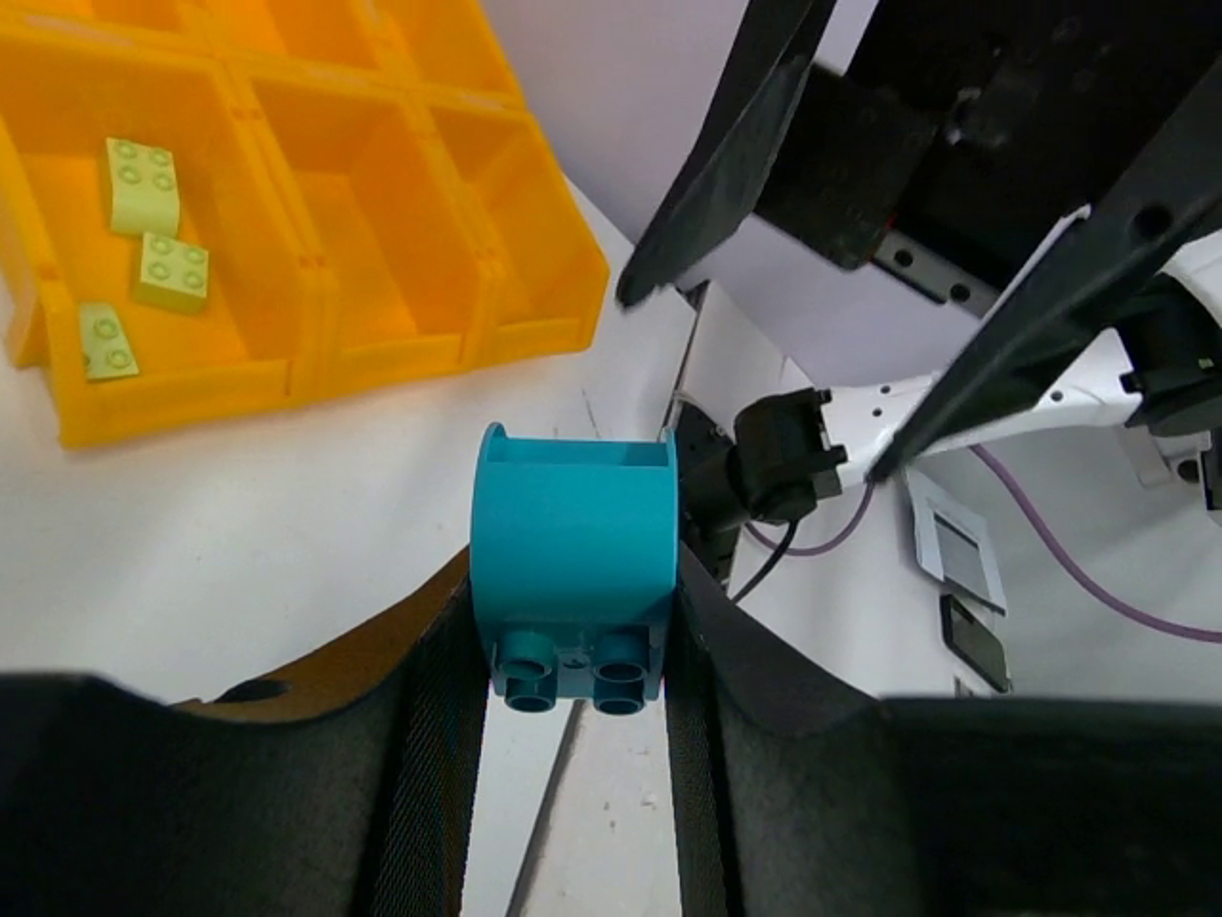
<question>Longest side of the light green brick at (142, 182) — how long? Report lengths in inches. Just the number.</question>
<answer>2</answer>
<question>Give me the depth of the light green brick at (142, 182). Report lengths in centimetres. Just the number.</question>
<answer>39</answer>
